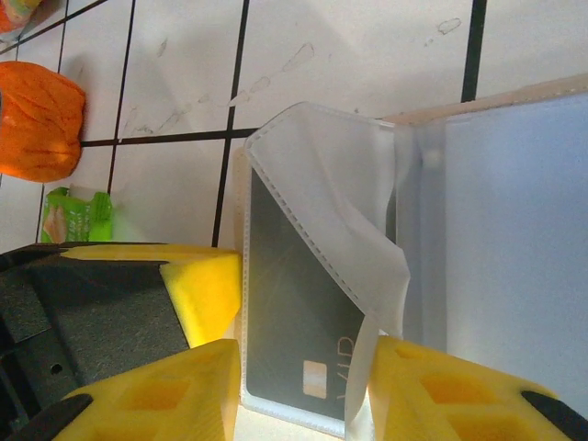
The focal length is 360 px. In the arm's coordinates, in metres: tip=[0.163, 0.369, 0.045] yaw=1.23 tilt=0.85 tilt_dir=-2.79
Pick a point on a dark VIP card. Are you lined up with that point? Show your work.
Dark VIP card: pixel (303, 321)
Spot straight below the gripper: (349, 343)
Gap right in the picture ≈ -0.017 m
Gap up in the picture ≈ 0.007 m
Picture right, in the arm's axes = (cos(yaw), sin(yaw)) = (cos(1.23), sin(1.23)) = (0.334, 0.942)
Picture up, in the arm's axes = (-sin(yaw), cos(yaw)) = (-0.942, 0.334)
Move = gap right × picture right + gap up × picture up = -0.017 × (0.334, 0.942) + 0.007 × (-0.942, 0.334) = (-0.012, -0.014) m
Goal = tip + move = (0.163, 0.369) + (-0.012, -0.014) = (0.151, 0.355) m
Length of the move = √((-0.012)² + (-0.014)²) = 0.018 m
Lined up (within 0.02 m)? 0.018 < 0.02, so yes
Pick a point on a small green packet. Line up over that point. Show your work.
Small green packet: pixel (72, 220)
Spot straight below the gripper: (349, 343)
Gap right in the picture ≈ -0.175 m
Gap up in the picture ≈ 0.058 m
Picture right, in the arm's axes = (cos(yaw), sin(yaw)) = (cos(1.23), sin(1.23)) = (0.334, 0.942)
Picture up, in the arm's axes = (-sin(yaw), cos(yaw)) = (-0.942, 0.334)
Move = gap right × picture right + gap up × picture up = -0.175 × (0.334, 0.942) + 0.058 × (-0.942, 0.334) = (-0.113, -0.145) m
Goal = tip + move = (0.163, 0.369) + (-0.113, -0.145) = (0.050, 0.224) m
Length of the move = √((-0.113)² + (-0.145)²) = 0.184 m
Already lined up (within 0.02 m)? 0.184 ≥ 0.02, so no
